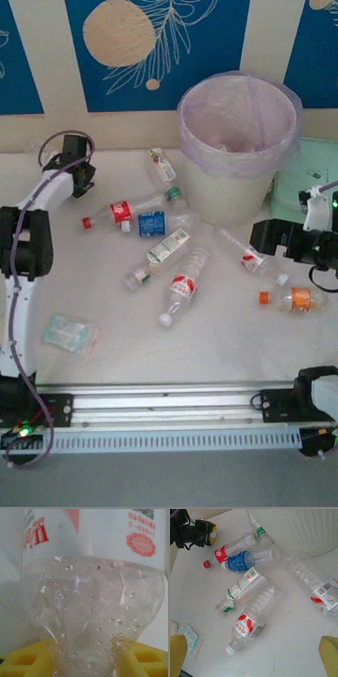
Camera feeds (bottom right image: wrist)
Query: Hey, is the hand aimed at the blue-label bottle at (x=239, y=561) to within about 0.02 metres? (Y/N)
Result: N
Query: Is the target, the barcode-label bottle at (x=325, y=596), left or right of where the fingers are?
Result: right
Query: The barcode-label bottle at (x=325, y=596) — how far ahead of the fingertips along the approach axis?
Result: approx. 7 inches
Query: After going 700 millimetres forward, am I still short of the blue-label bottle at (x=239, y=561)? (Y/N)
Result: N
